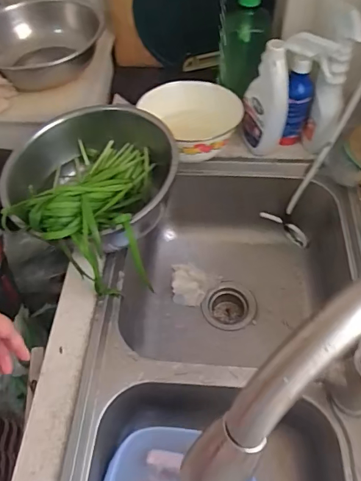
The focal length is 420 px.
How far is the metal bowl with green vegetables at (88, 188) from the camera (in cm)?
72.1
